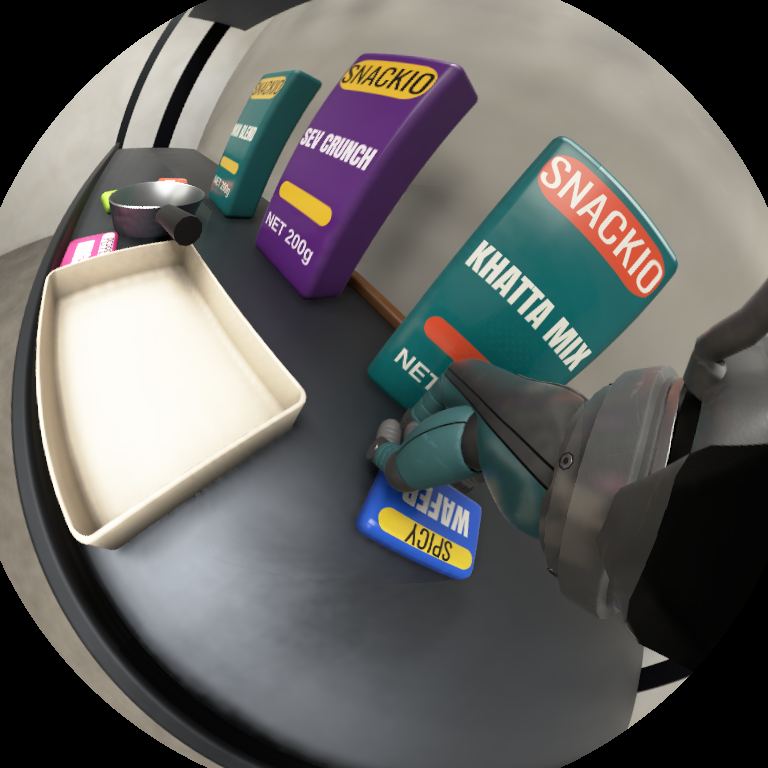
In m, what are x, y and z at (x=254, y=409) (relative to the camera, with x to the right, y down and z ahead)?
(-0.080, 0.016, 0.143)

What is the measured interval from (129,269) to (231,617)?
257 millimetres

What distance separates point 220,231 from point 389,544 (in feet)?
1.269

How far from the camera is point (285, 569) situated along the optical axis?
9.7 centimetres

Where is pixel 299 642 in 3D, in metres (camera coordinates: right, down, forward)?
(-0.041, 0.125, 0.072)

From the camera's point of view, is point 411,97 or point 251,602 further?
point 411,97

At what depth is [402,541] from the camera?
12.4cm

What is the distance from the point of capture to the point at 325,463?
5.94 inches

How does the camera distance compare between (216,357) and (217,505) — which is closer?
(217,505)

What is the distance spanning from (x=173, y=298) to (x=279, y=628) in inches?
9.23

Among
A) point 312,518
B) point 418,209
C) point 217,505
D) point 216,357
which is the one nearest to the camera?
point 217,505

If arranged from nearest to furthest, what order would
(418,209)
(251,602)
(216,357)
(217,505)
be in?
(251,602) < (217,505) < (216,357) < (418,209)

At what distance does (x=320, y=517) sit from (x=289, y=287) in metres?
0.226

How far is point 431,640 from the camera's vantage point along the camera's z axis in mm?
99

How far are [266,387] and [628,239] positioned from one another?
0.250 m

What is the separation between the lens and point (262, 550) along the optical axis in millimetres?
98

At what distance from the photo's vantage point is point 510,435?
0.208 ft

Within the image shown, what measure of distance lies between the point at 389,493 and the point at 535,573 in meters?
0.197

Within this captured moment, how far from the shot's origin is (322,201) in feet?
0.608

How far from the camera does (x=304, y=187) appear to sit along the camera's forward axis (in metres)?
0.189

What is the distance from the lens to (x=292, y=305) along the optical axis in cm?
23.1

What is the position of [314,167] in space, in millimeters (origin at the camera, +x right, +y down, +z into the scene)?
(-67, -207, 176)

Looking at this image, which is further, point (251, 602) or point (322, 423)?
point (322, 423)
